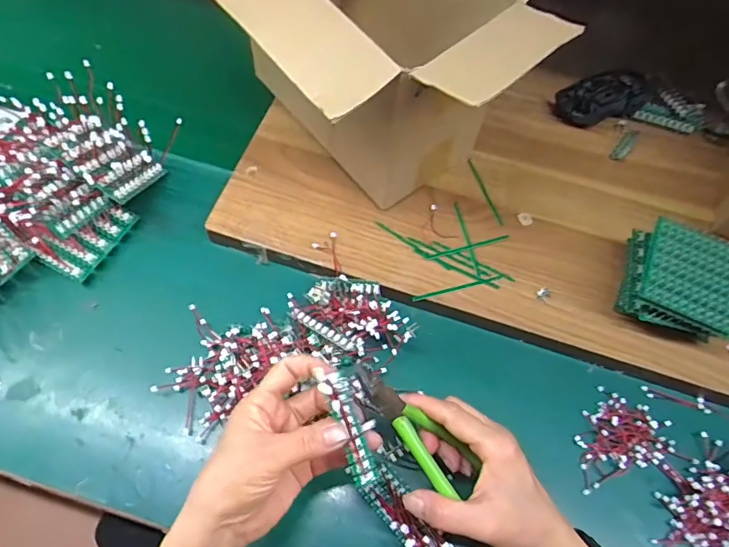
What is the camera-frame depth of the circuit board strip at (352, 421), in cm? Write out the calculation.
Opposite edges: (337, 371), (366, 484)
Real size across the view ≈ 7.6 cm
Apparent size = √((366 - 337)² + (484 - 371)²) = 117 px
Focal length ≈ 510 px
Distance from the camera = focal length × real size / apparent size = 510 × 7.6 / 117 = 33.1 cm
